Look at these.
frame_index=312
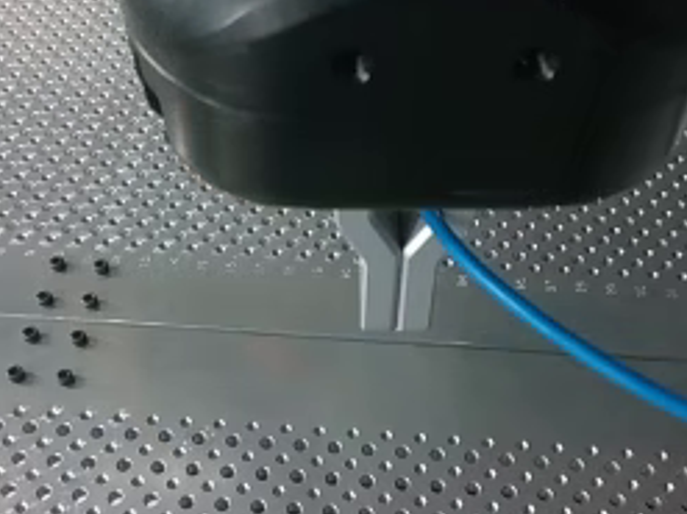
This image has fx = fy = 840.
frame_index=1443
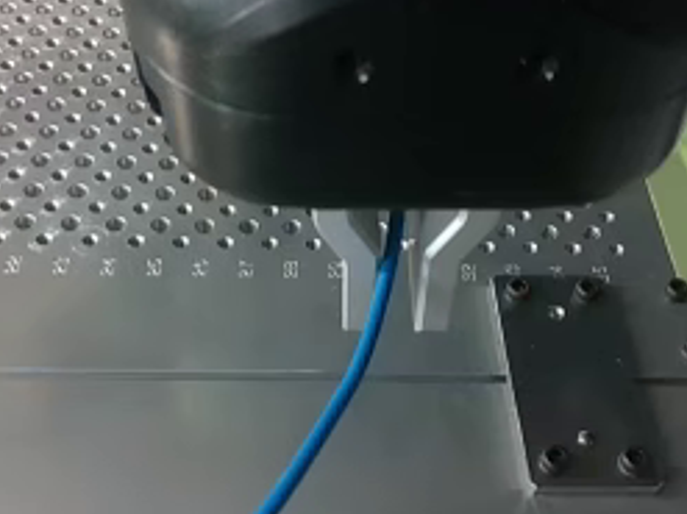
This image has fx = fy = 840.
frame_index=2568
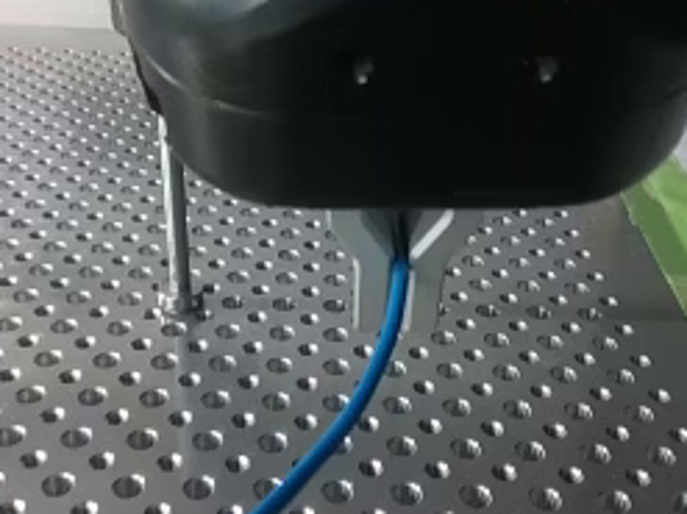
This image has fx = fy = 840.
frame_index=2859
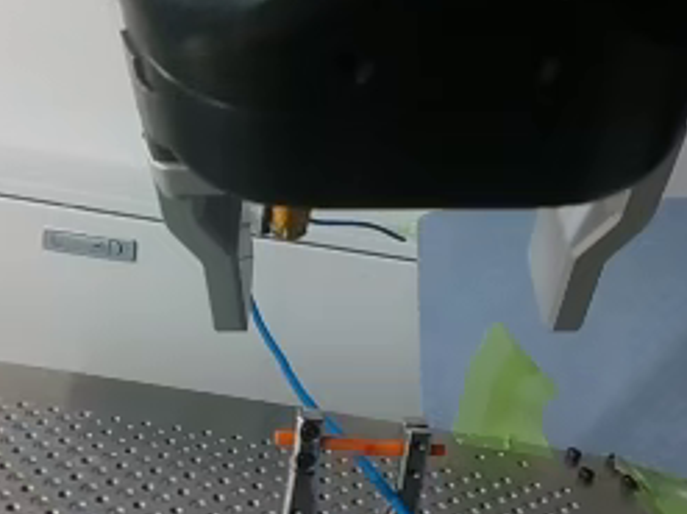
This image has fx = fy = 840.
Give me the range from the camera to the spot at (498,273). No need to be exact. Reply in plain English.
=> Judging by eye, the spot at (498,273) is 91 centimetres from the camera.
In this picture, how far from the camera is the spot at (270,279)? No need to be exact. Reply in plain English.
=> The depth of the spot at (270,279) is 106 centimetres.
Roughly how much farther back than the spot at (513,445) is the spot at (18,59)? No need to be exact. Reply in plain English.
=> The camera's distance to the spot at (18,59) is greater than its distance to the spot at (513,445) by 63 centimetres.
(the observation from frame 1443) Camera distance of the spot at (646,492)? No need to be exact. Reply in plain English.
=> Measured from the camera, the spot at (646,492) is 31 centimetres away.
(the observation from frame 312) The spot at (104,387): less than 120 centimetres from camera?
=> yes
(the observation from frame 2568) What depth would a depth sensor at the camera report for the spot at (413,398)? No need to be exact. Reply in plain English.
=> The scene depth at the spot at (413,398) is 28 centimetres.
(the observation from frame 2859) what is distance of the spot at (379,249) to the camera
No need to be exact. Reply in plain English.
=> From the lens, the spot at (379,249) is about 105 centimetres away.
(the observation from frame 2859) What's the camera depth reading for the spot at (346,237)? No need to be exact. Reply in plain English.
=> The spot at (346,237) sits 105 centimetres from the camera.
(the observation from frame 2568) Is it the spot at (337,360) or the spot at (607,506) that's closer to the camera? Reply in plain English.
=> In the depth comparison of the spot at (337,360) and the spot at (607,506), the closer one is the spot at (607,506).
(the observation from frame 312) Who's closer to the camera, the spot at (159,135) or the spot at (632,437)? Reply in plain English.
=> Comparing the spot at (159,135) and the spot at (632,437), the smaller distance from the camera belongs to the spot at (632,437).
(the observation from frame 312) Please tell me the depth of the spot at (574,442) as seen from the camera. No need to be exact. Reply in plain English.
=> Along the camera's viewing axis, the spot at (574,442) is 50 centimetres out.
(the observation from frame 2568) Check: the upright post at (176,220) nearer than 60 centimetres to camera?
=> yes
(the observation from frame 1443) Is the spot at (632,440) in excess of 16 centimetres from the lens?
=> yes
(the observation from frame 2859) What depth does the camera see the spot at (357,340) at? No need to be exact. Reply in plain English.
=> Measured from the camera, the spot at (357,340) is 107 centimetres away.
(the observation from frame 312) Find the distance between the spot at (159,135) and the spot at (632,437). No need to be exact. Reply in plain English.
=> Going straight from the spot at (159,135) to the spot at (632,437) covers 41 centimetres.
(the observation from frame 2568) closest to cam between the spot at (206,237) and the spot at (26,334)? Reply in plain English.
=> Of the spot at (26,334) and the spot at (206,237), the one nearer the lens is the spot at (26,334).
